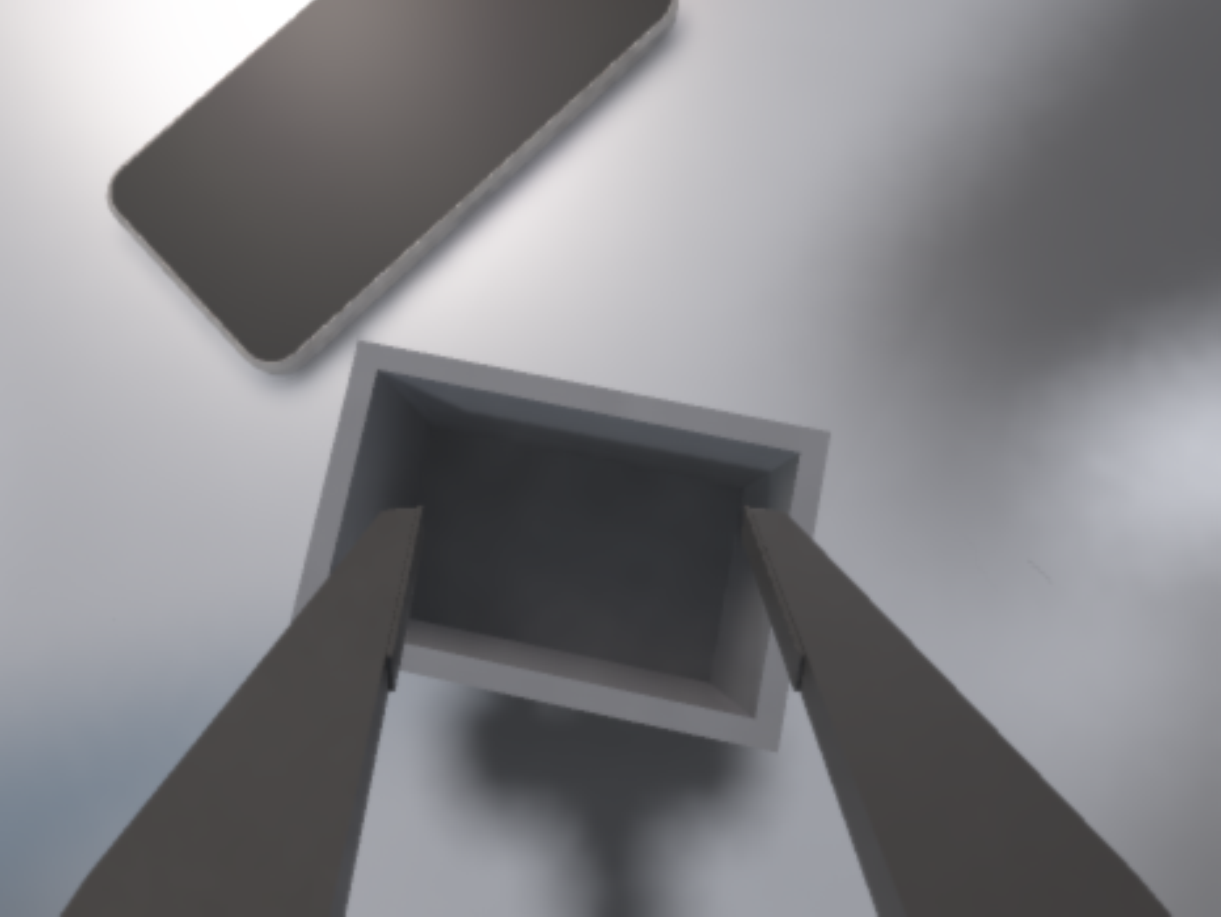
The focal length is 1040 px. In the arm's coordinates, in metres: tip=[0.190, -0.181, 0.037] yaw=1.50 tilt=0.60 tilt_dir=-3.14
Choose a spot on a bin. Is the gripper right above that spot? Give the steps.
Bin: pixel (572, 538)
Where the gripper would land if it went straight down: (585, 550)
Gap right in the picture ≈ -0.003 m
Gap up in the picture ≈ 0.004 m
Picture right, in the arm's axes = (cos(yaw), sin(yaw)) = (cos(1.50), sin(1.50)) = (0.071, 0.997)
Picture up, in the arm's axes = (-sin(yaw), cos(yaw)) = (-0.997, 0.071)
Move = gap right * picture right + gap up * picture up = -0.003 * (0.071, 0.997) + 0.004 * (-0.997, 0.071) = (-0.004, -0.003) m
Goal = tip + move = (0.190, -0.181) + (-0.004, -0.003) = (0.186, -0.184) m
Distance to move = sqrt((-0.004)^2 + (-0.003)^2) = 0.005 m
Lined up (within 0.02 m)? 0.005 < 0.02, so yes
